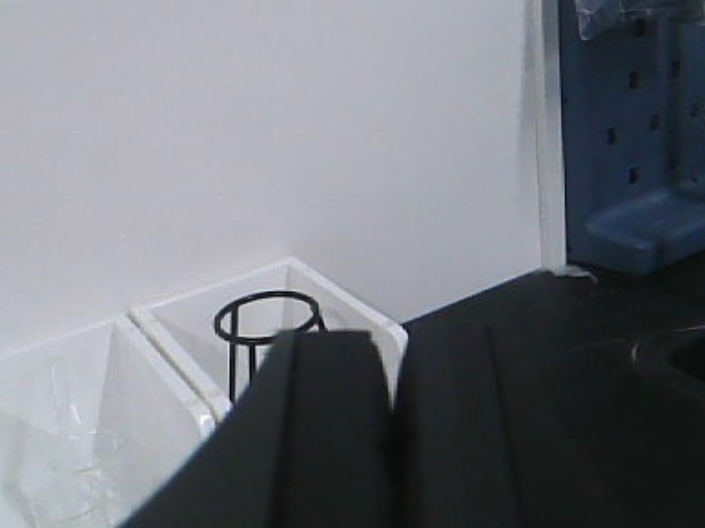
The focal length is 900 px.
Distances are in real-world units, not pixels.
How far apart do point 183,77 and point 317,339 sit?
650 millimetres

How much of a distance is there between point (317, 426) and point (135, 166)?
2.185 feet

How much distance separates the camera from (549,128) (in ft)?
3.121

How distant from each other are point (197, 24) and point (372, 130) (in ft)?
0.663

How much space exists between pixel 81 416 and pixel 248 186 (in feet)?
0.758

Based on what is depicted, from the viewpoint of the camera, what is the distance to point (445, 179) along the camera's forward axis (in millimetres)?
910

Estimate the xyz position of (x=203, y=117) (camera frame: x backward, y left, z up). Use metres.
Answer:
(-0.750, 0.125, 0.123)

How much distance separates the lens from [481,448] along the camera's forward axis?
0.090m

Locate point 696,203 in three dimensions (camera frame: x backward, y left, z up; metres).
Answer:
(-1.020, -0.395, 0.070)

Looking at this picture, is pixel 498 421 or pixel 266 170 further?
pixel 266 170

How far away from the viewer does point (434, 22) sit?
2.767ft

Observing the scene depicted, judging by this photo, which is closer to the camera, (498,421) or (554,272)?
(498,421)

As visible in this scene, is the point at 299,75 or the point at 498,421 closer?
the point at 498,421

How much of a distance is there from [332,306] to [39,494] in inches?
10.39

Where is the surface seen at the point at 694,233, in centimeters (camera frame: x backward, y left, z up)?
(-97.0, -37.3, 3.2)

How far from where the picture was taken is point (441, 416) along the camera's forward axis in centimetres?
9.5

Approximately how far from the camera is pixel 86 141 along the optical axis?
70.4 cm

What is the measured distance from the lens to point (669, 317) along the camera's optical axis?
88.9cm

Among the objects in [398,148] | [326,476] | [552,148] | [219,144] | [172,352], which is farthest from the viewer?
[552,148]

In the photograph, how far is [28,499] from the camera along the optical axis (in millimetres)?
721

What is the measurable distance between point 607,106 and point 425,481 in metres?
0.937

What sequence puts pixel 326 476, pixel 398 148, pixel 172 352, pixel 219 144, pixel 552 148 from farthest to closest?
1. pixel 552 148
2. pixel 398 148
3. pixel 219 144
4. pixel 172 352
5. pixel 326 476

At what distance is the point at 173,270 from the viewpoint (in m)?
0.781
